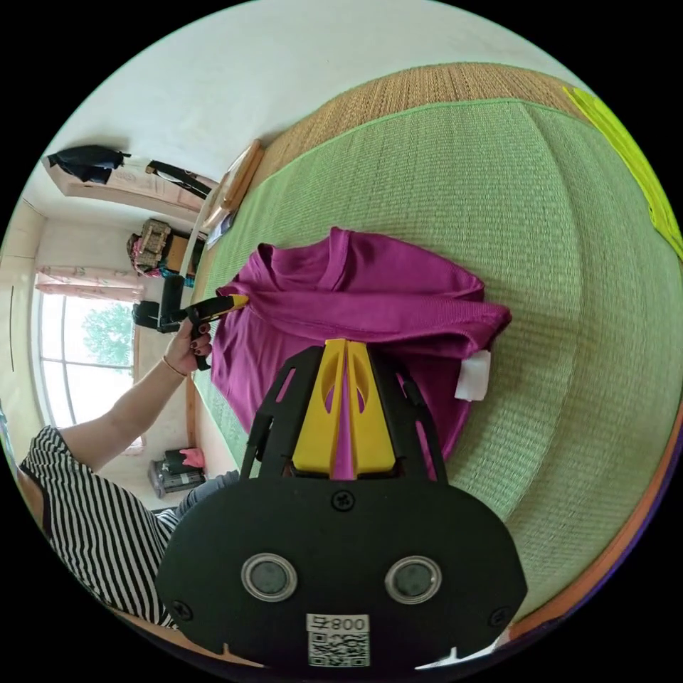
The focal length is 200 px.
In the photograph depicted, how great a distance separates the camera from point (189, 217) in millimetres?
1457

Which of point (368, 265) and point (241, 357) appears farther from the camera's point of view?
point (241, 357)

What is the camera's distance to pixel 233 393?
0.414 metres

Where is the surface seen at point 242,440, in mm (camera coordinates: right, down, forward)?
(-209, 199, 370)

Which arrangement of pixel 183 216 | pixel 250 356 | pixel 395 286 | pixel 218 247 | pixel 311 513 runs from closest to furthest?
1. pixel 311 513
2. pixel 395 286
3. pixel 250 356
4. pixel 218 247
5. pixel 183 216

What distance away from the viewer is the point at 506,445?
0.115 m

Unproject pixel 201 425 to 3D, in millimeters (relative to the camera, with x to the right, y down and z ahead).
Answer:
(-2369, 1338, 2778)

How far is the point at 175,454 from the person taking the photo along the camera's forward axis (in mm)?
2554

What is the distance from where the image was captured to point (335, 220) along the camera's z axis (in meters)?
0.267

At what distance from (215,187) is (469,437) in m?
1.412

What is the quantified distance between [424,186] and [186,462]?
429.7cm

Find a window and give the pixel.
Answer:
(85, 356)

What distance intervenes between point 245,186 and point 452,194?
0.768 meters

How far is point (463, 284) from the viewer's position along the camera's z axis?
5.87 inches

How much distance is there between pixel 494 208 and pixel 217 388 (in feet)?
2.180

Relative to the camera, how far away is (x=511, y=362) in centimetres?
12.4

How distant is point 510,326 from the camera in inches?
4.97

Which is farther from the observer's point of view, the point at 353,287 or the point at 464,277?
the point at 353,287
